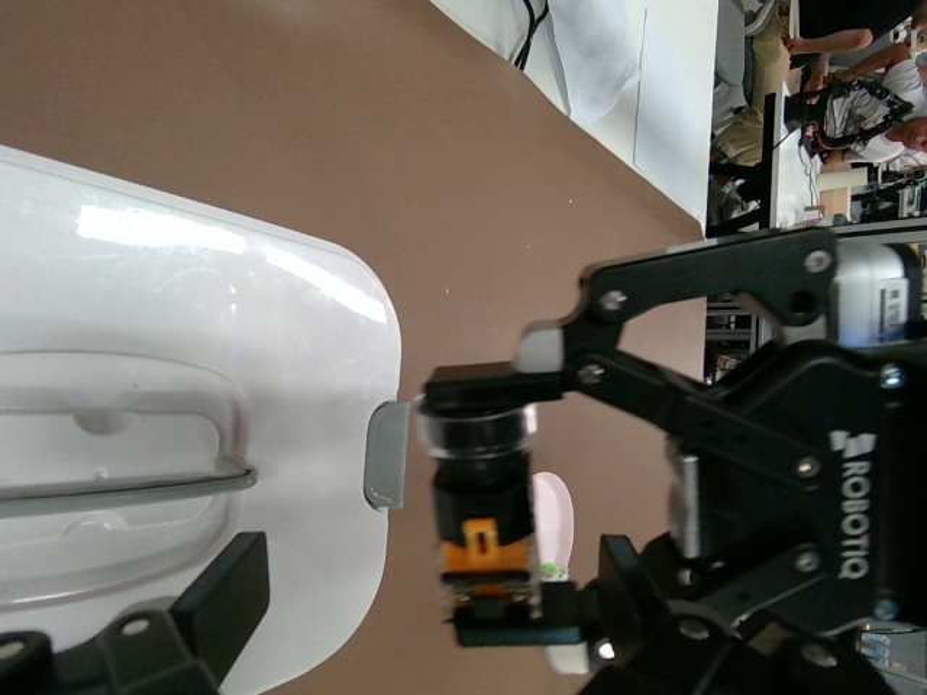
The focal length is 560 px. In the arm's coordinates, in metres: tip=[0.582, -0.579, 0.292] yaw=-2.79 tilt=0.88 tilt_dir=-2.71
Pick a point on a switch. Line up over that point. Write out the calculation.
Switch: at (477, 500)
Spot straight below the gripper: (432, 565)
Offset right in the image ≈ 0.003 m
Offset up in the image ≈ 0.021 m
Image right, in the arm's axes = (cos(yaw), sin(yaw)) = (cos(-2.79), sin(-2.79)) = (-0.939, -0.344)
Image up, in the arm's axes = (-sin(yaw), cos(yaw)) = (0.344, -0.939)
Move = offset right × image right + offset up × image up = 0.003 × (-0.939, -0.344) + 0.021 × (0.344, -0.939) = (0.004, -0.021) m
Target = tip + move = (0.582, -0.579) + (0.004, -0.021) = (0.586, -0.600) m
Distance to move = √(0.004² + (-0.021)²) = 0.021 m
Lined up already (within 0.02 m)? 0.021 ≥ 0.02, so no
